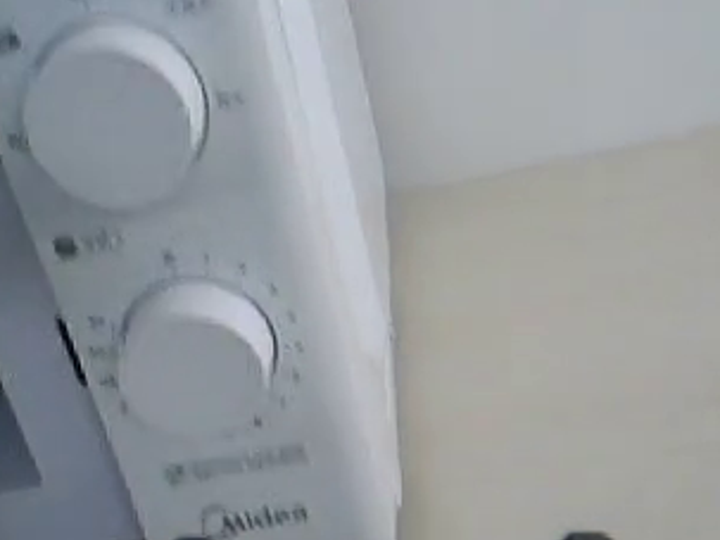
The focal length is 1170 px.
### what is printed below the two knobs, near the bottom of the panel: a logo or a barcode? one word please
logo

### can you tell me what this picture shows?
it's a tilted close-up of a white appliance, likely a microwave, with two round white knobs on its control panel, next to a pale beige surface and a whitish wall.

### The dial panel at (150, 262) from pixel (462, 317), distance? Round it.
Looks like 25 centimetres.

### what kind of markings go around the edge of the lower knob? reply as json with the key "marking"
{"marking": "small numbers"}

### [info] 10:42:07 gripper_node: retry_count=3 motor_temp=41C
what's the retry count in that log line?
it's 3

